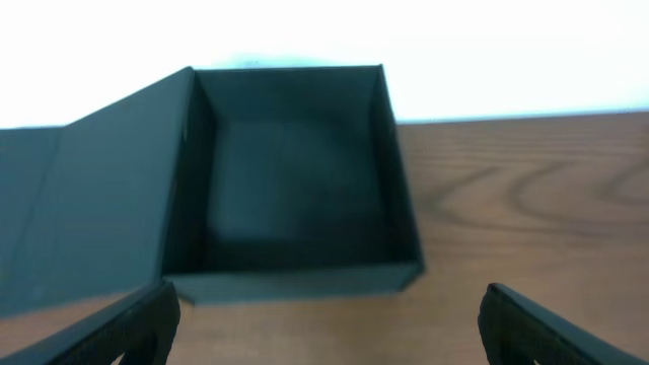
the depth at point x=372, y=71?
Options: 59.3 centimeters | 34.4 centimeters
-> 34.4 centimeters
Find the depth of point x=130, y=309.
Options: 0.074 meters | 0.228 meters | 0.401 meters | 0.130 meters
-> 0.074 meters
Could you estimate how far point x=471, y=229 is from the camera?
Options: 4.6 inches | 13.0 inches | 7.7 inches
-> 13.0 inches
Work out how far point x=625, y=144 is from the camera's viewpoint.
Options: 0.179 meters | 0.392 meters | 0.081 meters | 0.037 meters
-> 0.392 meters
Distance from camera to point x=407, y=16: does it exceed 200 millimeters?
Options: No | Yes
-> Yes
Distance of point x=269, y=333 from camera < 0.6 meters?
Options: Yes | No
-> Yes
